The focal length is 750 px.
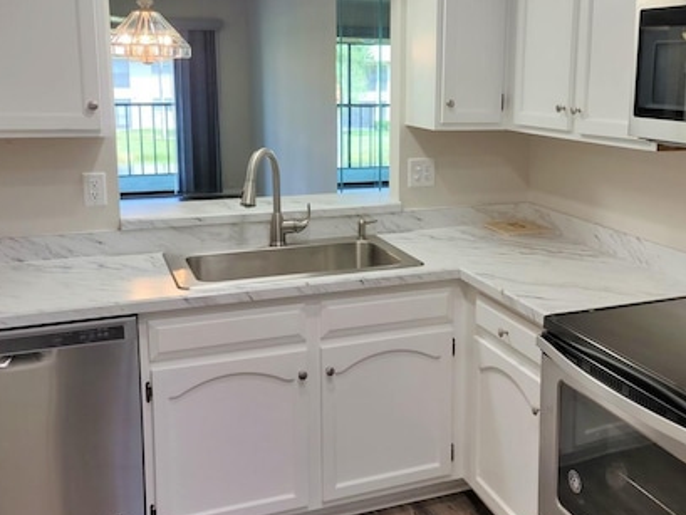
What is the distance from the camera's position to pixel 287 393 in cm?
239

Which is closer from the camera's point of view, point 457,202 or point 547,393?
point 547,393

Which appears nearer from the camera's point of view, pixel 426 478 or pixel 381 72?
pixel 426 478

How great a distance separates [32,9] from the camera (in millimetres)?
2213

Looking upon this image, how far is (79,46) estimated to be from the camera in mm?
2273

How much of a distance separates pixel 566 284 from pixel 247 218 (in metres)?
1.20

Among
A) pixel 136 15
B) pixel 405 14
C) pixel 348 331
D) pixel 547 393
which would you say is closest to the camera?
pixel 547 393

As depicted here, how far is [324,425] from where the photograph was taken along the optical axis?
2.46 meters

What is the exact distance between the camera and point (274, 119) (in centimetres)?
602

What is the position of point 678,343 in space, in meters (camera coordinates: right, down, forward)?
(0.80, 0.20, 1.73)

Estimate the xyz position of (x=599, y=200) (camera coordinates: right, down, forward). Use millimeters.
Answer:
(942, -208, 2671)

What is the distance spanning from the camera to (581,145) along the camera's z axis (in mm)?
2755

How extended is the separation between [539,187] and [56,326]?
6.27 feet

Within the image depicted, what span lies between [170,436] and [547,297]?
1.18m

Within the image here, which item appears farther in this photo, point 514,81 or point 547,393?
point 514,81

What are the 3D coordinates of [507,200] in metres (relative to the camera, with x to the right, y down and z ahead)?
(0.70, -0.24, 3.12)

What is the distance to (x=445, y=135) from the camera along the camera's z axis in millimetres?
2999

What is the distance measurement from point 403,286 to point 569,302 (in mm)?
577

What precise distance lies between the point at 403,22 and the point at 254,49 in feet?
12.8

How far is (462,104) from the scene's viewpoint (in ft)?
8.67

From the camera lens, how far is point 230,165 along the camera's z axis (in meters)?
6.95

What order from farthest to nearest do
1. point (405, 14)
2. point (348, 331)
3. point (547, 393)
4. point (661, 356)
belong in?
point (405, 14), point (348, 331), point (547, 393), point (661, 356)

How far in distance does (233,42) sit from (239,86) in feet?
1.26
